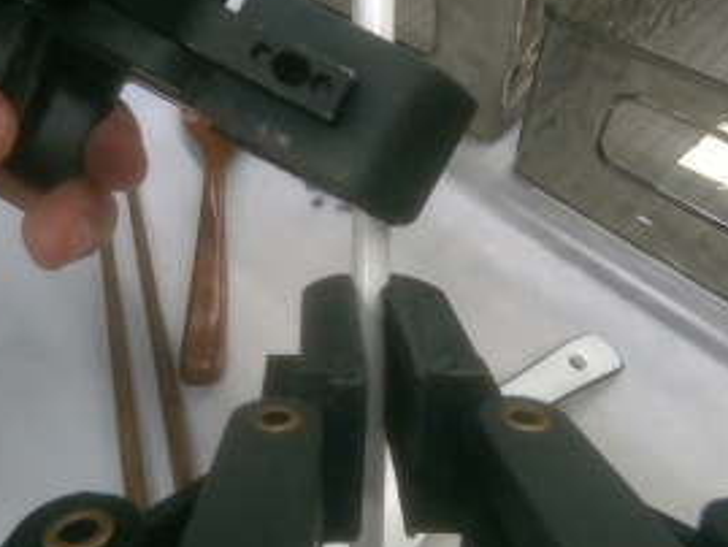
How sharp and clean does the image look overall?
The image is somewhat soft and grainy, with muted colours.
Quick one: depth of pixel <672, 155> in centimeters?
20.3
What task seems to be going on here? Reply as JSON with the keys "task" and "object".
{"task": "gripping or handing over an object", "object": "long white rod-like item"}
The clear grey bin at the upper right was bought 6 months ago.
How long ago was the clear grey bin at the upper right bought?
6 months ago
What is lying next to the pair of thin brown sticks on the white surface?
A reddish-brown wooden utensil lies next to the sticks.
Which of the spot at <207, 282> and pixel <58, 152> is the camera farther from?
spot at <207, 282>
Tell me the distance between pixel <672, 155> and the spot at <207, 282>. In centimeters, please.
17.0
